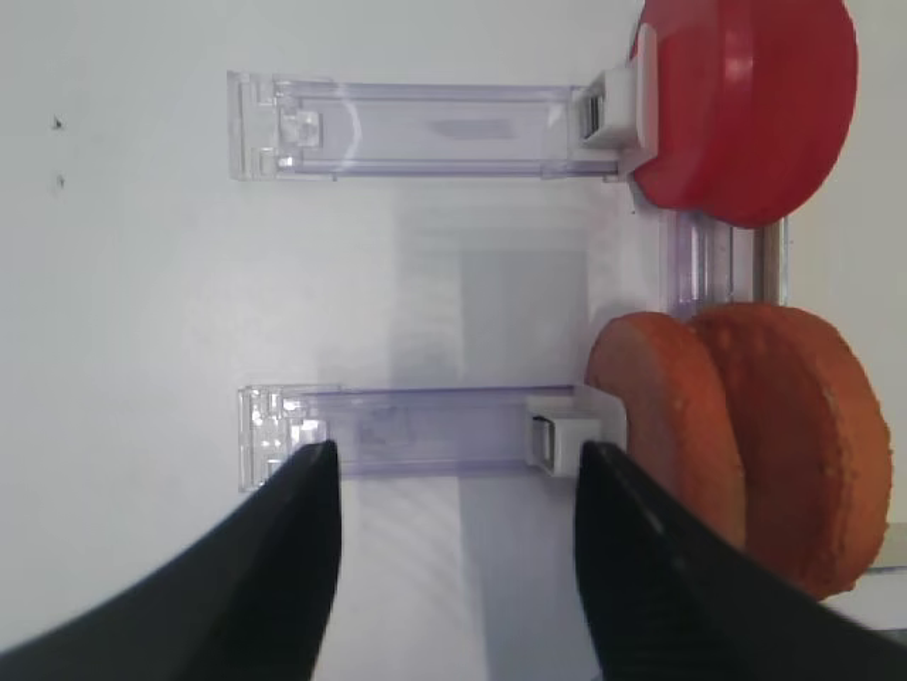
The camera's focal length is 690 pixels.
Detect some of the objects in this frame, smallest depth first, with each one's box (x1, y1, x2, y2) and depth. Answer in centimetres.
- orange round sponge: [585, 312, 745, 548], 18.4 cm
- orange round sponge: [692, 304, 893, 599], 18.9 cm
- red round object: [635, 0, 857, 227], 20.4 cm
- white plastic block: [578, 24, 659, 177], 22.9 cm
- white plastic block: [527, 386, 626, 478], 23.0 cm
- clear plastic rail: [228, 74, 619, 180], 25.8 cm

